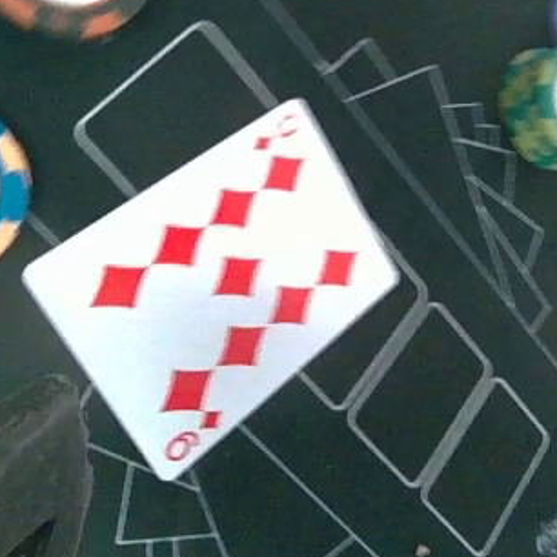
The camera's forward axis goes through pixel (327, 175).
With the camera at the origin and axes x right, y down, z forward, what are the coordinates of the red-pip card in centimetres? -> (-3.1, 3.0, 17.9)
